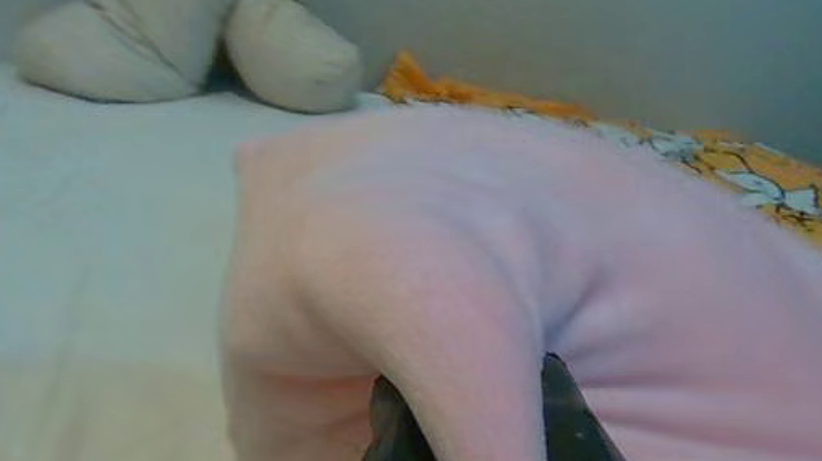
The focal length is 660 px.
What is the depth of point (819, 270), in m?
0.16
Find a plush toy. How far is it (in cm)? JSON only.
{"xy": [136, 41], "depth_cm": 86.7}
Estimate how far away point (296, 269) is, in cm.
9.0
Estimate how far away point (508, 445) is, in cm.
6.2
